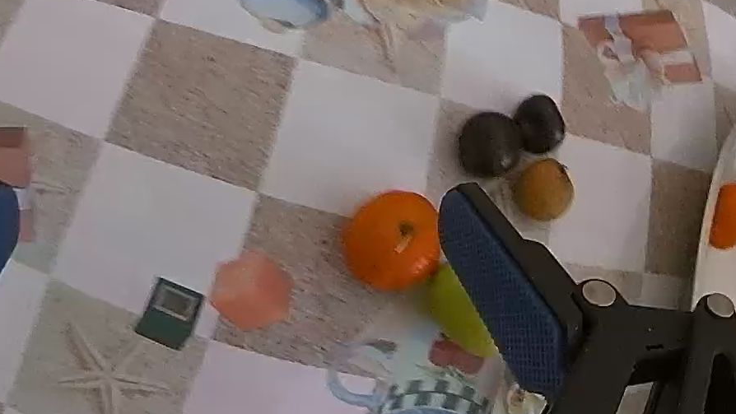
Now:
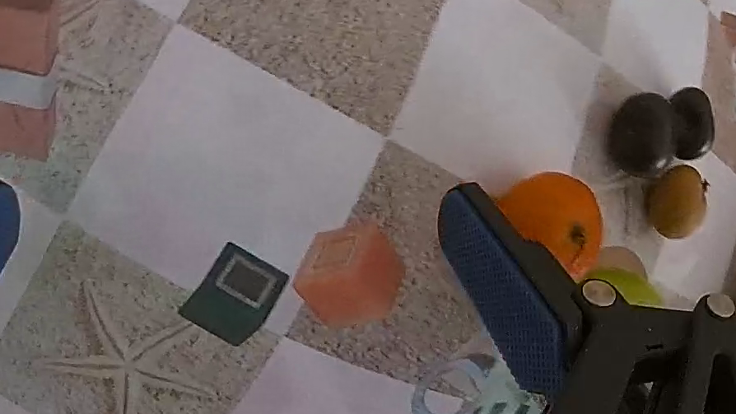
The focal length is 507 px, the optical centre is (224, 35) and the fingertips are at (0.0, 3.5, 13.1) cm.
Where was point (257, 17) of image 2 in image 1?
[154, 128]
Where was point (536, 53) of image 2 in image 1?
[375, 107]
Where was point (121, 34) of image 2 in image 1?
[69, 155]
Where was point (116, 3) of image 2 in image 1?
[63, 135]
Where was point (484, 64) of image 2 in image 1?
[328, 126]
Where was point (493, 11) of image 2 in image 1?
[332, 86]
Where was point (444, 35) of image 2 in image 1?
[293, 112]
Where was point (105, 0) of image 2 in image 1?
[56, 134]
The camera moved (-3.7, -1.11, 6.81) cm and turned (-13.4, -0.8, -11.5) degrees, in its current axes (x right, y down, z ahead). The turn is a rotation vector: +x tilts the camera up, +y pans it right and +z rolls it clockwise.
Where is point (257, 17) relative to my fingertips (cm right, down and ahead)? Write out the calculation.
Match in image 1: (154, 128)
Lens distortion: small
Without the rotation = (154, 128) rotated by (13.4, 0.8, 11.5) degrees = (157, -6)
Shift in x = 157 - 257 = -100 px
Pixels from centre = 157 - 224 = -67 px
Depth = (focal length * move right - pixels from centre * move ahead) / shift = (507 * (-3.7) - (-67) * 6.81) / (-100) = (-1875.9 - (-456.27)) / (-100) = -1419.63 / (-100) = 14.2 cm
Right of the camera = (x - centre x) * depth / focal length = (257 - 224) * 14.2 / 507 = 0.9 cm
Down from the camera = (y - centre y) * depth / focal length = (17 - 35) * 14.2 / 507 = -0.5 cm
From the fingertips = (right, down, depth) - fingertips = (0.9, -0.5, 14.2) - (0.0, 3.5, 13.1) = (0.9, -4.0, 1.1) cm
Would closing now pinch that exact spot? no
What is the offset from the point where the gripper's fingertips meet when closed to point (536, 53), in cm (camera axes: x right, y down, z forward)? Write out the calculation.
Match in image 1: (375, 107)
Lens distortion: too large to triangulate
Depth ~ 14.1 cm
Right of the camera ~ 10.0 cm
Down from the camera ~ 0.6 cm
From the fingertips = (right, down, depth) - fingertips = (10.0, 0.6, 14.1) - (0.0, 3.5, 13.1) = (10.0, -2.9, 1.0) cm
Would closing now pinch that exact spot? no
